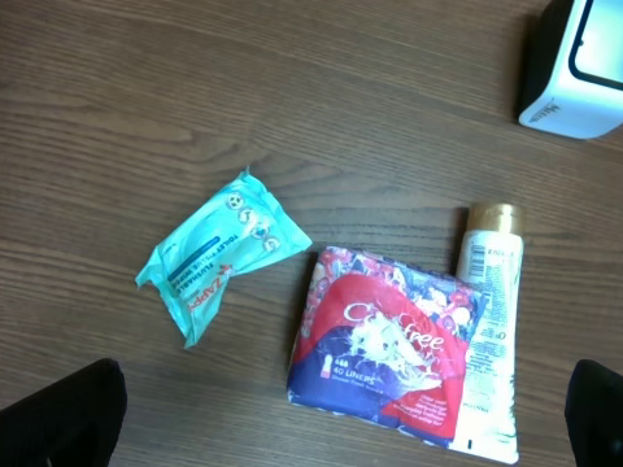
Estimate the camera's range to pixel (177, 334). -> 34.9 centimetres
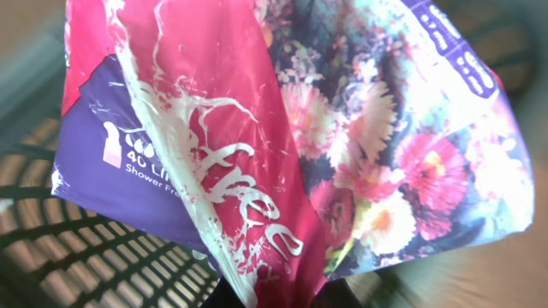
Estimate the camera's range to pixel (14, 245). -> 20.9 centimetres
